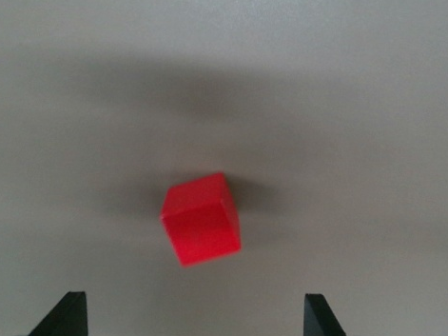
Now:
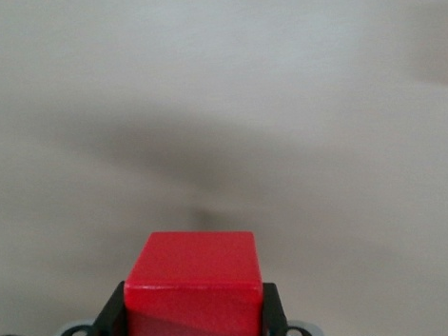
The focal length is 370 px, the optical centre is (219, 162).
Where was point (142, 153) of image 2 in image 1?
[267, 124]
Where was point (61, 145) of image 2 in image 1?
[196, 127]
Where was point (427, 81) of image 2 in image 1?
out of view
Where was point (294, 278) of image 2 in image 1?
[403, 213]
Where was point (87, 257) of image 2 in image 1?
hidden
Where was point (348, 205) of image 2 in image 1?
out of view
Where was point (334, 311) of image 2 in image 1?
[438, 237]
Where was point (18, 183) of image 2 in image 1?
[163, 164]
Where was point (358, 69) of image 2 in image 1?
out of view
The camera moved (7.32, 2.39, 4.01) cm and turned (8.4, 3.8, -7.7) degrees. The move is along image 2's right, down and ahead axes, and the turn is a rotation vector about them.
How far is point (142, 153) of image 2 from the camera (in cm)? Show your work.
In image 1: (267, 124)
Lens distortion: small
Without the rotation = (267, 124) rotated by (-8.4, -3.8, 7.7) degrees = (243, 183)
Disparity in x = 243 - 142 = 101 px
Pixels from centre = 243 - 219 = 24 px
Depth = (focal length * move right - pixels from centre * move ahead) / disparity = (370 * 7.32 - 24 * 4.01) / 101 = (2708.4 - 96.24) / 101 = 2612.16 / 101 = 25.9 cm
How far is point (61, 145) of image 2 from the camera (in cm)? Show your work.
In image 1: (196, 127)
Lens distortion: small
Without the rotation = (196, 127) rotated by (-8.4, -3.8, 7.7) degrees = (173, 177)
Disparity in x = 173 - 61 = 112 px
Pixels from centre = 173 - 219 = -46 px
Depth = (focal length * move right - pixels from centre * move ahead) / disparity = (370 * 7.32 - (-46) * 4.01) / 112 = (2708.4 - (-184.46)) / 112 = 2892.86 / 112 = 25.8 cm
